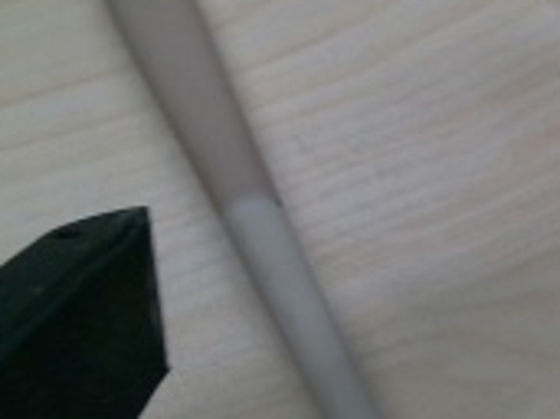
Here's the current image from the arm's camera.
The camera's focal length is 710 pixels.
Between pixel x=44, y=109 and the handle located at x=234, y=168, the one that lies farther from the camera is pixel x=44, y=109.
The estimated depth of pixel x=293, y=37 from the camera is 22.2 centimeters.
Going straight from pixel x=234, y=44 to the handle located at x=234, y=168 covers 5.1 centimeters.
In camera coordinates, pixel x=509, y=83 has a depth of 20.7 centimeters.
